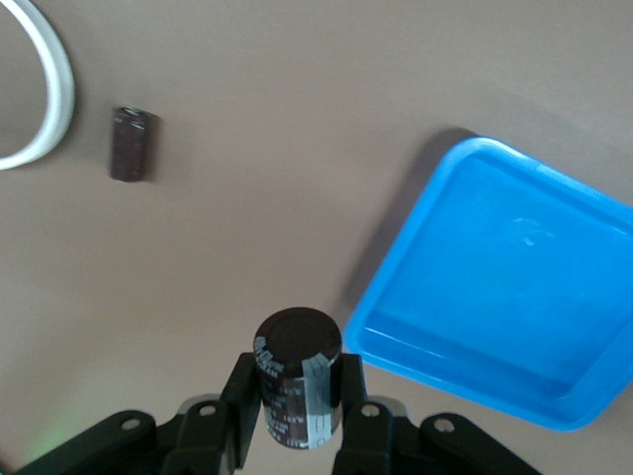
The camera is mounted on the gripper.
Q: Estimate the distance that separates the dark electrolytic capacitor located at (297, 393) and the tray located at (518, 284).
A: 0.261 m B: 0.390 m C: 0.117 m D: 0.175 m
A: B
Q: I want to know how far point (528, 122) is from point (43, 58).
A: 0.423 m B: 0.238 m
A: A
Q: Which is the more faraway one, the tray located at (518, 284) or the dark electrolytic capacitor located at (297, 393)?
A: the tray B: the dark electrolytic capacitor
A: A
Q: Depth reading at point (450, 401)?
A: 0.523 m B: 0.368 m C: 0.182 m D: 0.259 m
A: A
Q: Point (324, 337) to point (330, 390), how far?
A: 0.017 m B: 0.027 m
A: A
Q: Tell me which of point (528, 122) and point (324, 337) sits nearer to the lens.
A: point (528, 122) B: point (324, 337)
A: B
Q: I need to know which of point (330, 390) and point (120, 98) is farther from the camera.
A: point (120, 98) B: point (330, 390)
A: A
Q: Find the real distance, not the image one, between point (170, 357) and point (120, 98).
A: 0.043 m B: 0.081 m C: 0.153 m D: 0.287 m
A: D
